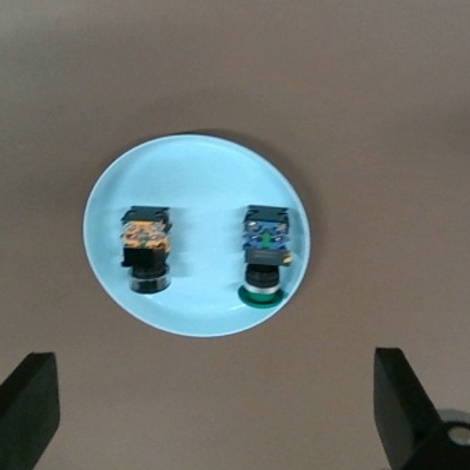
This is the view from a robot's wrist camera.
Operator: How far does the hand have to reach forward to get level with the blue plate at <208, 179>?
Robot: 27.2 centimeters
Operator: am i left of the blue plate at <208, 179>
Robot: no
